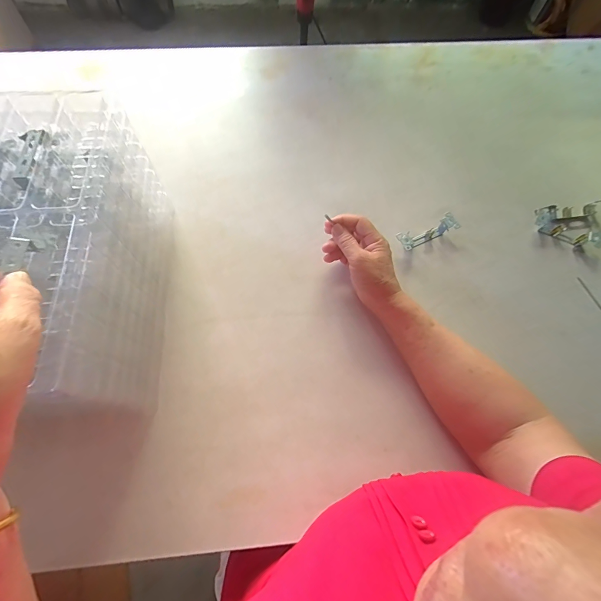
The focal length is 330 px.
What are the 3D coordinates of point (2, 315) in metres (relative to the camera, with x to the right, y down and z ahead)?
(-0.193, 0.010, 0.213)

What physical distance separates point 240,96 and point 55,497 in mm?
746

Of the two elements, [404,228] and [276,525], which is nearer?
[276,525]

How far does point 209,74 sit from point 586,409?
941mm

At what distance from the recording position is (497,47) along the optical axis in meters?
0.710

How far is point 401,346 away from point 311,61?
0.651 meters

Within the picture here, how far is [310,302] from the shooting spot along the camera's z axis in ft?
1.637

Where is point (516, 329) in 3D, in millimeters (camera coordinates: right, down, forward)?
(321, 43, 487)

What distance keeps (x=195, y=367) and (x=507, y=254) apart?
52.2 centimetres

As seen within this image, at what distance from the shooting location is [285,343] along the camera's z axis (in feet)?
1.552

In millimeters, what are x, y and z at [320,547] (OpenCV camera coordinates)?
(16, 200, 265)

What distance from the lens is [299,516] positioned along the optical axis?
39.3 centimetres

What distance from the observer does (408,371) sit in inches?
17.67

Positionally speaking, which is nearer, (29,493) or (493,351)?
(29,493)

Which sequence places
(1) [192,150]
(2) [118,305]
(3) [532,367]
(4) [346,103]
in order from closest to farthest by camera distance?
(2) [118,305]
(3) [532,367]
(1) [192,150]
(4) [346,103]

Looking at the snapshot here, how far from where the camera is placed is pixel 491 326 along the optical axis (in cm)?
49.7

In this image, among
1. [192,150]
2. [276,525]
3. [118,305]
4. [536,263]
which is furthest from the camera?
[192,150]

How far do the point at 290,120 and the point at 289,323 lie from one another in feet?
1.382

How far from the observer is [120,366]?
0.347 meters

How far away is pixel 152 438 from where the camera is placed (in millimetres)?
423

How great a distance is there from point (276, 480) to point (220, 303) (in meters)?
0.252

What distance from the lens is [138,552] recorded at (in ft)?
1.247

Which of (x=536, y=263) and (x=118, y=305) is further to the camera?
(x=536, y=263)
